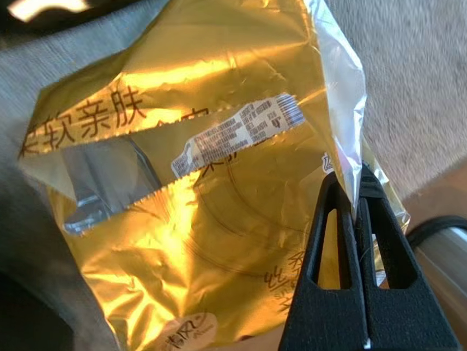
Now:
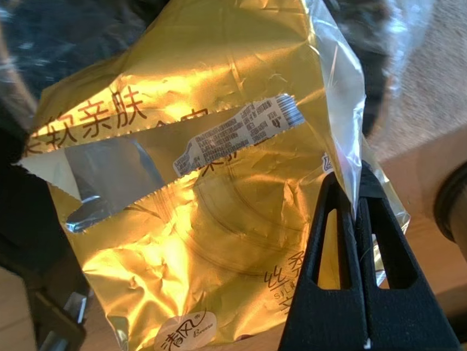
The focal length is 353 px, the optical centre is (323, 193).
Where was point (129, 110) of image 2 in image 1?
moved
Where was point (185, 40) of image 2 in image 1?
moved
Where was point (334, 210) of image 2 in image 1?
on the gripper
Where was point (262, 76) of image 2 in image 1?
moved
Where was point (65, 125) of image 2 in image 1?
moved
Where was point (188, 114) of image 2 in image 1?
moved
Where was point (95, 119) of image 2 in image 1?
moved
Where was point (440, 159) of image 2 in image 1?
hidden
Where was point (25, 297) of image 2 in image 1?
out of view
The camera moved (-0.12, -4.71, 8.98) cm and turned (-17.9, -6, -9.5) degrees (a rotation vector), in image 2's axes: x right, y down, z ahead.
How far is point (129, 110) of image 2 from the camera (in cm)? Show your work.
In image 1: it moved, so can't triangulate
Depth: about 10.5 cm
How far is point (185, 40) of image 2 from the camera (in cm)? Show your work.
In image 1: it moved, so can't triangulate
Depth: about 10.9 cm
